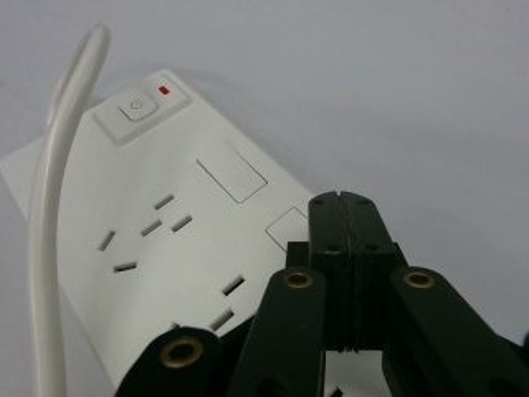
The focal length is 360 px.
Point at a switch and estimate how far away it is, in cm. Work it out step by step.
Location: (138, 105)
Edge pixels: (126, 114), (146, 95)
Apparent size = √((146 - 126)² + (114 - 95)²) = 28 px
Real size ≈ 1.3 cm
Depth = focal length · real size / apparent size = 360 · 1.3 / 28 = 16.7 cm
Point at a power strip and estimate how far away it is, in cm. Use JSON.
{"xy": [184, 207], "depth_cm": 13.1}
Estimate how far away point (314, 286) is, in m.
0.070
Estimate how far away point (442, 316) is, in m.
0.060
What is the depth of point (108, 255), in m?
0.123
